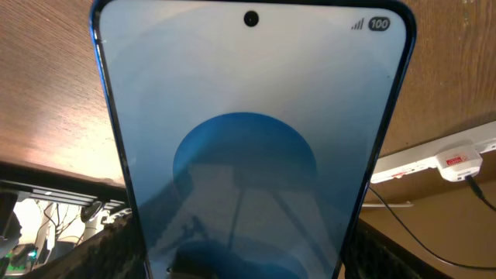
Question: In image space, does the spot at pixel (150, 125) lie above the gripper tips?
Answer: yes

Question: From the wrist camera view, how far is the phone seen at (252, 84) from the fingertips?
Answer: 56 mm

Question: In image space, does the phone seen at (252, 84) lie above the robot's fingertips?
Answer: yes

